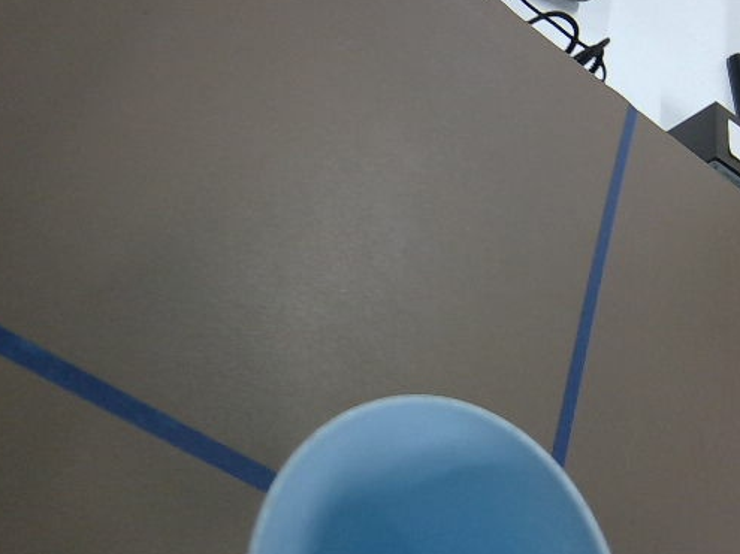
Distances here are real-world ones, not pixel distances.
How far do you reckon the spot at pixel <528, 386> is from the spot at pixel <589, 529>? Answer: about 0.23 m
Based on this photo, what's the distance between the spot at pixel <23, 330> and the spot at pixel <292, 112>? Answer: about 0.19 m
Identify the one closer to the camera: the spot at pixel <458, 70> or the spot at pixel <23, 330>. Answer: the spot at pixel <23, 330>
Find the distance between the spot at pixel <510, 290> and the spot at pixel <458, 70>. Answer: about 0.16 m
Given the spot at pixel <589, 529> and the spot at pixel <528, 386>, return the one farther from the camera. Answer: the spot at pixel <528, 386>
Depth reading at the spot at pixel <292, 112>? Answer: about 0.39 m
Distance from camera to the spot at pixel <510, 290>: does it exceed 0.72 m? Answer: no
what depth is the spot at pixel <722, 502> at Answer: about 0.42 m
